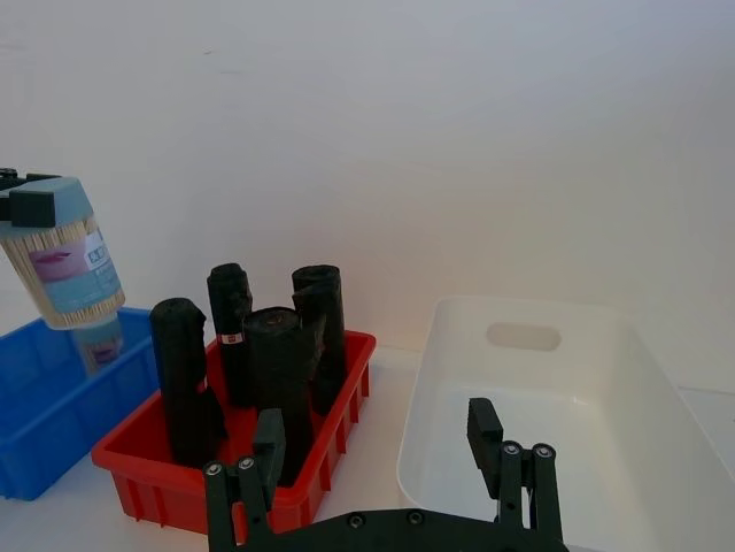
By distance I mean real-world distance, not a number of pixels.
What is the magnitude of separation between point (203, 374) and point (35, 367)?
0.30 meters

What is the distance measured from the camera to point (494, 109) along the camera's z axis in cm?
48.1

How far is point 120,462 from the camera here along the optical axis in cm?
33.8

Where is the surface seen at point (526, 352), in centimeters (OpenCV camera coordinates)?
(18.0, 8.5, 50.5)

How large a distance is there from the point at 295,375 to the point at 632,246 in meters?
0.39

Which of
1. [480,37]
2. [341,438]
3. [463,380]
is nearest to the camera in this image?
[341,438]

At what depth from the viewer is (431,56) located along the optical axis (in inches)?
18.85

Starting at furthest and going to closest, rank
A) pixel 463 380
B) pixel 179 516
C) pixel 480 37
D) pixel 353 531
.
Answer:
pixel 463 380
pixel 480 37
pixel 179 516
pixel 353 531

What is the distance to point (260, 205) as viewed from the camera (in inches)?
23.60

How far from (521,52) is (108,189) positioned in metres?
0.58

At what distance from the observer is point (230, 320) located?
457 millimetres

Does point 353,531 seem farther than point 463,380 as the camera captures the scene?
No

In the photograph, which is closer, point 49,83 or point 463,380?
point 463,380

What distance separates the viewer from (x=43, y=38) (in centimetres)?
59.4

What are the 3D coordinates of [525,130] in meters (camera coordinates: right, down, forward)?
(0.170, -0.156, 0.480)

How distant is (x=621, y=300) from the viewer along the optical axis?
0.52m

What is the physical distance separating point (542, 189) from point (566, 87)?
10.4 cm

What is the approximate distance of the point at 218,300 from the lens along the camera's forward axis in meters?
0.45

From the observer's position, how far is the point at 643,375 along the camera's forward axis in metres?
0.39

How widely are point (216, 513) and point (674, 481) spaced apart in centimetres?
34.2

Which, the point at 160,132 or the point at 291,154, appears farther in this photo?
the point at 160,132

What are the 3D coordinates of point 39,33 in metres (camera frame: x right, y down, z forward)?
(-0.431, -0.321, 0.593)

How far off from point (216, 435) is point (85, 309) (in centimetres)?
21.0
